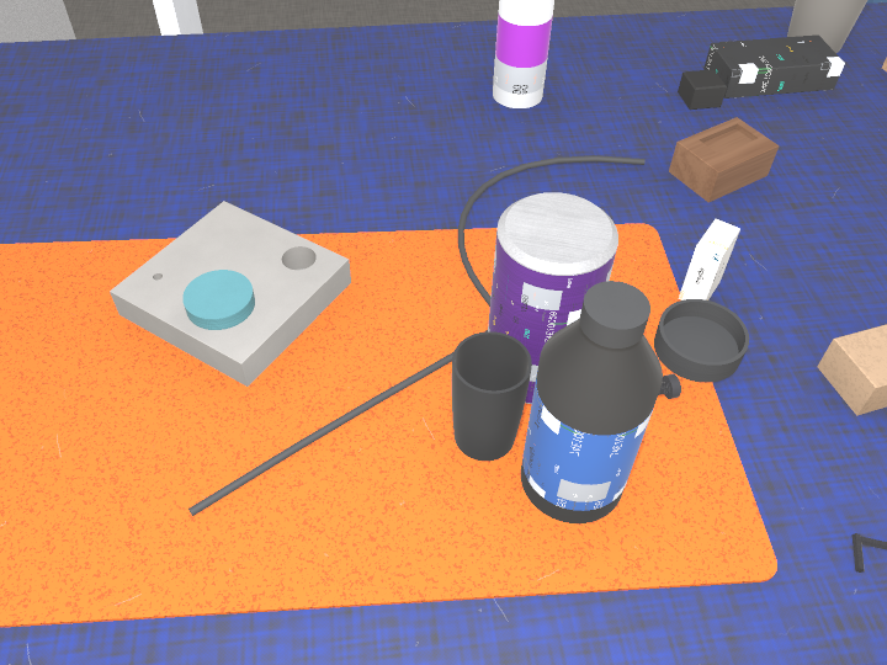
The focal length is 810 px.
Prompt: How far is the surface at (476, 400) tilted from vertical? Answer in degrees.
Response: Approximately 1°

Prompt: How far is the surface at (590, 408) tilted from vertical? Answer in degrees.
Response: Approximately 29°

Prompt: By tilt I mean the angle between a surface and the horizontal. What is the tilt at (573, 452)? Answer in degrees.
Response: Approximately 90°

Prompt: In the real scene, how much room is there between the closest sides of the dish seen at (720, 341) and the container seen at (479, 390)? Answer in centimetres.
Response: Approximately 11.2 centimetres

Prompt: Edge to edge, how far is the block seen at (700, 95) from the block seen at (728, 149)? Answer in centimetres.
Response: Approximately 5.7 centimetres

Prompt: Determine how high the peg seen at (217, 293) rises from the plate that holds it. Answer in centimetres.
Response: Approximately 1.0 centimetres

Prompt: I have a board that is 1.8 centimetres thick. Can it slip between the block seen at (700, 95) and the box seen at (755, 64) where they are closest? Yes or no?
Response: No

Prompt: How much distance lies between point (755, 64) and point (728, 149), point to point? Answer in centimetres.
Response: Approximately 13.6 centimetres

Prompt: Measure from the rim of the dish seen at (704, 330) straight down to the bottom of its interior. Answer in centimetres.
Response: Approximately 1.4 centimetres

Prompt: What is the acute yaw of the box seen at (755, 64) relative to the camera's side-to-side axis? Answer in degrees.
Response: Approximately 10°

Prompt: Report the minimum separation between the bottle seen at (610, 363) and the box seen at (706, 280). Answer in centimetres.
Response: Approximately 14.1 centimetres

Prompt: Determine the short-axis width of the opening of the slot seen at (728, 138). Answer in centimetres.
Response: Approximately 2.3 centimetres

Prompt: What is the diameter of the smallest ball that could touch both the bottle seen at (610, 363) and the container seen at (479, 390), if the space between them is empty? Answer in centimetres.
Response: Approximately 0.6 centimetres

